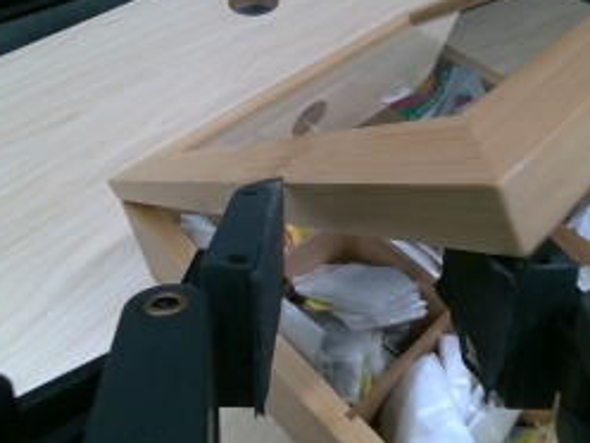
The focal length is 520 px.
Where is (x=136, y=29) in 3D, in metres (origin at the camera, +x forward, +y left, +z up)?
(0.481, 0.147, 0.179)

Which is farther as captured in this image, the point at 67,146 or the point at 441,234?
the point at 67,146

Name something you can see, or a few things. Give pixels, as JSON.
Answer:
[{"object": "lid rail", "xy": [391, 179]}]

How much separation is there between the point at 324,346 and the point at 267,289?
154mm

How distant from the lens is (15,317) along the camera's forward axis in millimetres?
306

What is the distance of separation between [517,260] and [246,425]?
0.221 m

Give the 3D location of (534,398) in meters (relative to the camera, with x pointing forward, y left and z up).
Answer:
(0.080, -0.037, -0.028)

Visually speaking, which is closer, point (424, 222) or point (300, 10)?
point (424, 222)

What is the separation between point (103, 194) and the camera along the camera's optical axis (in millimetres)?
361

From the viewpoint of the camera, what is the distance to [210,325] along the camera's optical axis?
0.070m

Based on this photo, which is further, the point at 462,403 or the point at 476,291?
the point at 462,403

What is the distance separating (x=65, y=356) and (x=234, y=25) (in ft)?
1.079

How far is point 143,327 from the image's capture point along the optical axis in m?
0.068

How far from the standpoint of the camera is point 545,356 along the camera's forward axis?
7.7 cm

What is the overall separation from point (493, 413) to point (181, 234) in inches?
6.28

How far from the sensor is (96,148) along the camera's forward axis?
1.270ft

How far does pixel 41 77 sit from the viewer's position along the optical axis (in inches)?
17.25

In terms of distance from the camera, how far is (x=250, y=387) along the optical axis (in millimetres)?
80
